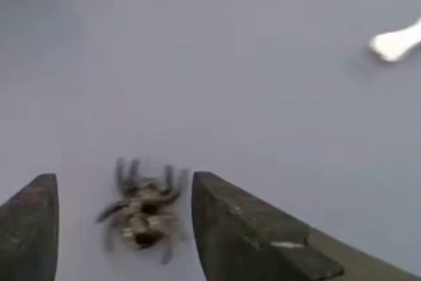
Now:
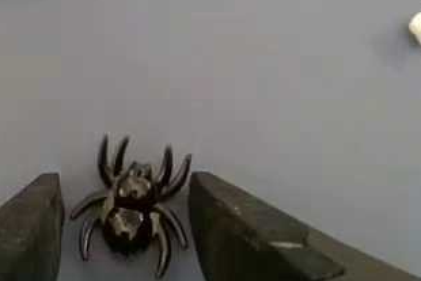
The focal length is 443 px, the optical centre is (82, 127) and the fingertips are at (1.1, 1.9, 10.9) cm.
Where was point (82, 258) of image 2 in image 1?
[105, 253]
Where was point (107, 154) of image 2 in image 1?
[123, 171]
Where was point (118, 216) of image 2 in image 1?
[132, 220]
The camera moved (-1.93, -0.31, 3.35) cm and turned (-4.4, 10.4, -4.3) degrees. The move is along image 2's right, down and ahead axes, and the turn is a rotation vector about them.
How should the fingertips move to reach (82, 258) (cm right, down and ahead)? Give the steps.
In image 1: (105, 253)
Lens distortion: small
With the camera's turn undone = (105, 253) rotated by (4.4, -10.4, 4.3) degrees = (16, 216)
Parallax in x = 16 − 82 = -66 px
Pixels from centre = 16 − 82 = -66 px
Depth = (focal length × move right − pixels from centre × move ahead) / parallax = (443 × (-1.93) − (-66) × 3.35) / (-66) = (-854.99 − (-221.1)) / (-66) = -633.89 / (-66) = 9.6 cm
Right of the camera = (x − centre x) × depth / focal length = (82 − 82) × 9.6 / 443 = 0.0 cm
Down from the camera = (y − centre y) × depth / focal length = (258 − 127) × 9.6 / 443 = 2.8 cm
From the fingertips = (right, down, depth) − fingertips = (0.0, 2.8, 9.6) − (1.1, 1.9, 10.9) = (-1.1, 0.9, -1.3) cm
Between the fingers? yes
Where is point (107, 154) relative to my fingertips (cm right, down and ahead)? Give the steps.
In image 1: (123, 171)
Lens distortion: small
With the camera's turn undone = (123, 171) rotated by (4.4, -10.4, 4.3) degrees = (40, 137)
Parallax in x = 40 − 107 = -67 px
Pixels from centre = 40 − 82 = -42 px
Depth = (focal length × move right − pixels from centre × move ahead) / parallax = (443 × (-1.93) − (-42) × 3.35) / (-67) = (-854.99 − (-140.7)) / (-67) = -714.29 / (-67) = 10.7 cm
Right of the camera = (x − centre x) × depth / focal length = (107 − 82) × 10.7 / 443 = 0.6 cm
Down from the camera = (y − centre y) × depth / focal length = (154 − 127) × 10.7 / 443 = 0.7 cm
From the fingertips = (right, down, depth) − fingertips = (0.6, 0.7, 10.7) − (1.1, 1.9, 10.9) = (-0.5, -1.2, -0.2) cm
Between the fingers? maybe
